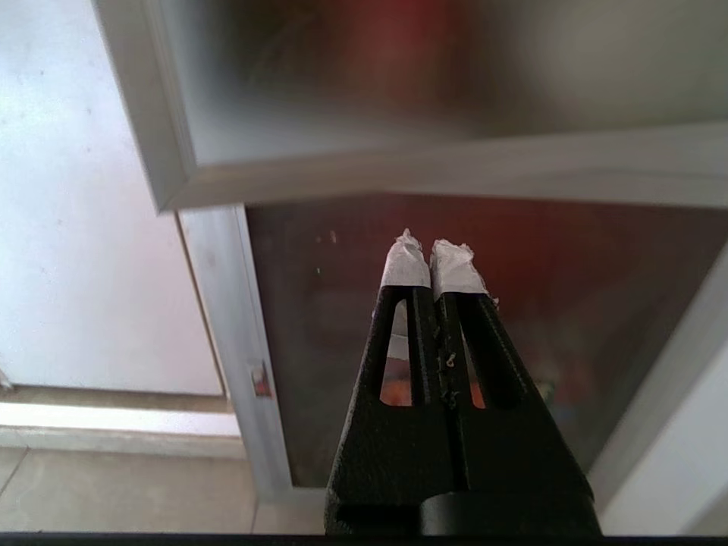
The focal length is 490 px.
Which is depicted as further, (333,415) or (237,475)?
(237,475)

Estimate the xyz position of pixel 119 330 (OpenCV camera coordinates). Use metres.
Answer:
(-0.499, 0.117, 1.020)

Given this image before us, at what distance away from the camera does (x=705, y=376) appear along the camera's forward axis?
2.146ft

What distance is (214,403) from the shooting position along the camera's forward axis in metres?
1.15

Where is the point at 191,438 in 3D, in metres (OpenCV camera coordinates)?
(-0.419, 0.405, 1.207)

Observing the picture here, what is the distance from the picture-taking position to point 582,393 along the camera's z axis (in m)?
0.71

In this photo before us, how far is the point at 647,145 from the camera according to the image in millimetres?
457

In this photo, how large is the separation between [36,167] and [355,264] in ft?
1.86

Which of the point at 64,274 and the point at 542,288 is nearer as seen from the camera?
the point at 542,288

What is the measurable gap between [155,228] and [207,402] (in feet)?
1.57

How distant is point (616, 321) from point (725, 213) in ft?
0.59

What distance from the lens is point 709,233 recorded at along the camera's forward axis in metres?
0.51

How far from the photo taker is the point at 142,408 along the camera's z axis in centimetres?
114.4

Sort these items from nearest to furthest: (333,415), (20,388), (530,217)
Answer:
1. (530,217)
2. (333,415)
3. (20,388)

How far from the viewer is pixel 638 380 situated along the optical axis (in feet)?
2.24

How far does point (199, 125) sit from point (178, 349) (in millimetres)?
827

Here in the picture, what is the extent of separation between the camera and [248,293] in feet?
2.05

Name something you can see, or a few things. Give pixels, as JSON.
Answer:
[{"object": "smaller dark glass panel", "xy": [506, 318]}]
